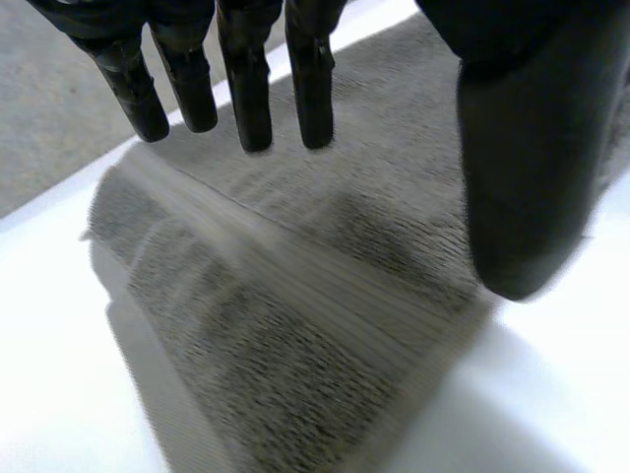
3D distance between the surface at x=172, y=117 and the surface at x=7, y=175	10.3 inches
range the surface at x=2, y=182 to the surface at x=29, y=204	1.8 inches
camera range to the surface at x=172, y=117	25.1 inches
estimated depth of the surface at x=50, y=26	21.5 inches
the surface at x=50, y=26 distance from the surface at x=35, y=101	4.3 inches
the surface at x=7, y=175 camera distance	22.9 inches
